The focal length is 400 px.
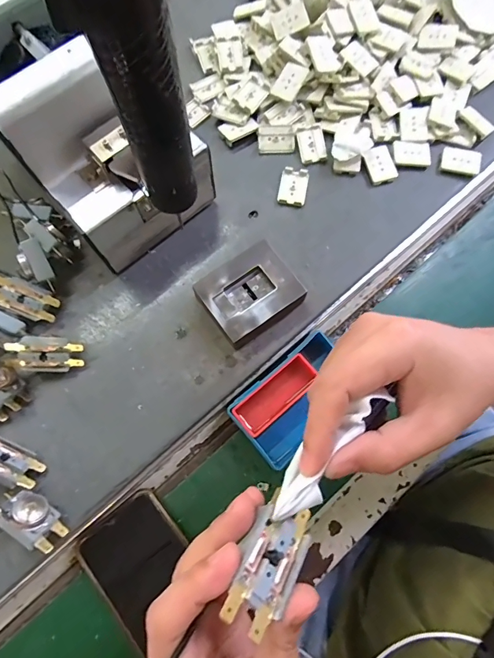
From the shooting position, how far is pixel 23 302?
352mm

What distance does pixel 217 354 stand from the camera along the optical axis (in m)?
0.360

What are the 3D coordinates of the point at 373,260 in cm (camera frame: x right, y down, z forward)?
(12.5, -6.7, 38.9)

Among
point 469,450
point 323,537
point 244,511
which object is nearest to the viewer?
point 244,511

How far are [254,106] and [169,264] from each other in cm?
19.1

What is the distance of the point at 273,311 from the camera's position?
1.134ft

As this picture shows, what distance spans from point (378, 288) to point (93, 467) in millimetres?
319

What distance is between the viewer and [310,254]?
0.388 meters

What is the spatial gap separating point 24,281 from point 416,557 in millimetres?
437

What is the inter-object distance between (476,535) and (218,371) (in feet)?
0.812

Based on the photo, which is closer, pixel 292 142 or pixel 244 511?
pixel 244 511

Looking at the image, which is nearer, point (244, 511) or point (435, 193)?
point (244, 511)

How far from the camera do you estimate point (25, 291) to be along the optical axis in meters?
0.352

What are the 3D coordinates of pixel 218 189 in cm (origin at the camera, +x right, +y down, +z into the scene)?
(-2.9, -14.2, 40.4)

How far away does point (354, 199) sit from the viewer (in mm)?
404

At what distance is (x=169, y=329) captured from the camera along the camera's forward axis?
366mm

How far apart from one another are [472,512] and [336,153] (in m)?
0.374

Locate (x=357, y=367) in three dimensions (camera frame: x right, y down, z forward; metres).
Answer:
(0.051, 0.018, 0.183)

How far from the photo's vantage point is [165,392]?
35.0 centimetres

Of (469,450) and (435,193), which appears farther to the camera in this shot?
(469,450)

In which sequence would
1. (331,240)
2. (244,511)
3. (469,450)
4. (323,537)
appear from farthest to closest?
(469,450)
(331,240)
(323,537)
(244,511)

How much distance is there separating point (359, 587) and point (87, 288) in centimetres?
40.8

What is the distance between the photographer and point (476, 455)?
0.444m
